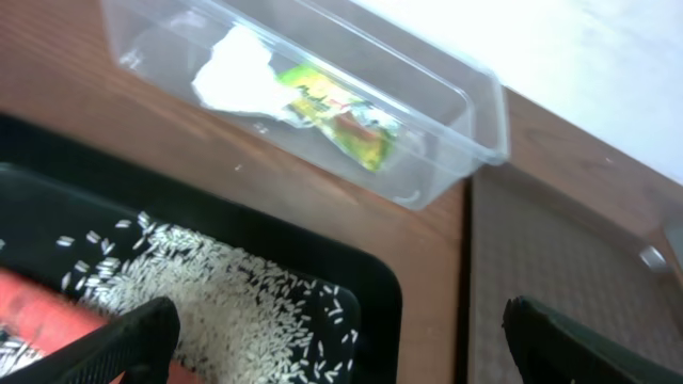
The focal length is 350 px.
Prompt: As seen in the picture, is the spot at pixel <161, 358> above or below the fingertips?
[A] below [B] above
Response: [A] below

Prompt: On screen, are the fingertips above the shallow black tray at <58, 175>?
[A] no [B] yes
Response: [A] no

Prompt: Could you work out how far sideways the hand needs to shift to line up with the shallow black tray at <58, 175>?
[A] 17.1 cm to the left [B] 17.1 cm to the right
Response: [A] 17.1 cm to the left

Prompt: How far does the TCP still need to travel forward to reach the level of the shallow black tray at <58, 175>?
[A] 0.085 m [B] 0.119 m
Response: [B] 0.119 m

